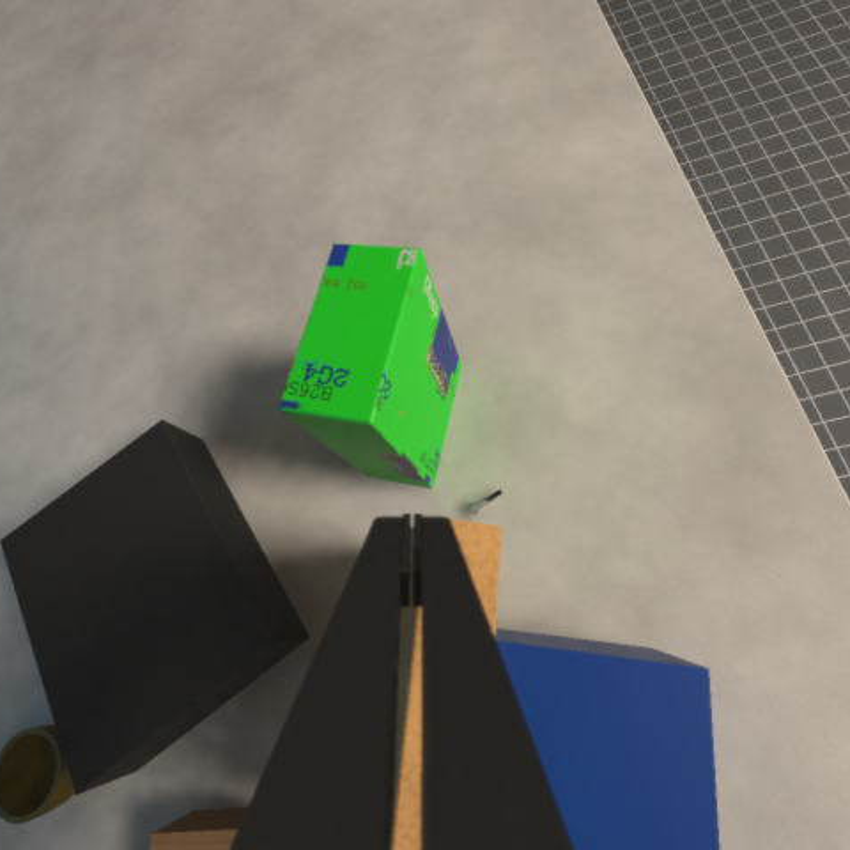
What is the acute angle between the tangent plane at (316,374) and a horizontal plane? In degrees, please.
0
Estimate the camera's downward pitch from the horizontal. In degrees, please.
67
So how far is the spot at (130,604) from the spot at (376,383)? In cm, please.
15.4
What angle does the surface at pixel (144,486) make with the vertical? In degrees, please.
90
